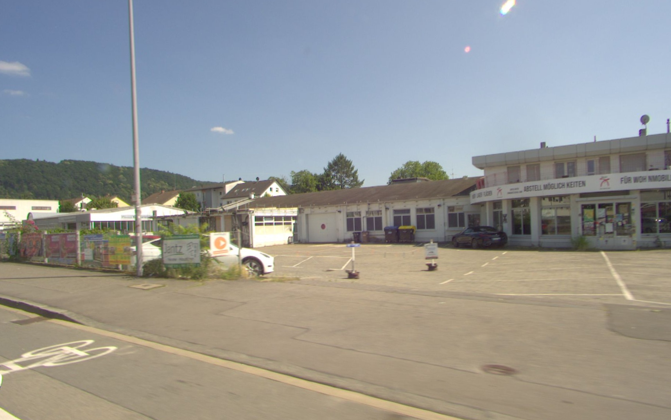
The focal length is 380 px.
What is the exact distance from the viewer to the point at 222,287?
28.4 feet

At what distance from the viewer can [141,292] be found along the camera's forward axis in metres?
8.31

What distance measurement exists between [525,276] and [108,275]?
1262cm

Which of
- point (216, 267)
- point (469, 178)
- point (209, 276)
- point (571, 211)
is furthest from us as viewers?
point (469, 178)

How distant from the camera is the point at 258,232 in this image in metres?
36.2

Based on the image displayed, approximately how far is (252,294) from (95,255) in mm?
7327

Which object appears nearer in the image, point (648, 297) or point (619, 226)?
point (648, 297)

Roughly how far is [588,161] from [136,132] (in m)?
29.3

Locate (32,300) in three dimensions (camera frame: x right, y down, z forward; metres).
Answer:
(-6.12, 1.76, 7.79)

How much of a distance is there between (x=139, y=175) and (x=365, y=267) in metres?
10.0

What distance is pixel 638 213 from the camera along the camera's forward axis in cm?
1978

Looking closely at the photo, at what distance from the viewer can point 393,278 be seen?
499 inches

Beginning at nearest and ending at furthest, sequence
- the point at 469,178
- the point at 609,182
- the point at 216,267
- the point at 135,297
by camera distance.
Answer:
1. the point at 135,297
2. the point at 216,267
3. the point at 609,182
4. the point at 469,178

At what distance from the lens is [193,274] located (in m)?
9.73

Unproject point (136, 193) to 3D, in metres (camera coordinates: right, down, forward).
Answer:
(-5.43, -0.42, 10.59)

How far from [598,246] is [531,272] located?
913 centimetres

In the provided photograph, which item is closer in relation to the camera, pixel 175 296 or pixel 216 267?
pixel 175 296

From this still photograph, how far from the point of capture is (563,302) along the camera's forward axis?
24.5ft

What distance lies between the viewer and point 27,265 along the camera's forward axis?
1345cm

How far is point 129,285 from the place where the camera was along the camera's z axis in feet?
29.8

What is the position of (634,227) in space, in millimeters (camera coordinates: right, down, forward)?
(14676, 832, 18600)

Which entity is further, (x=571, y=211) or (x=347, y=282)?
(x=571, y=211)

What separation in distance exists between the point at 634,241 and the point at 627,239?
290 mm
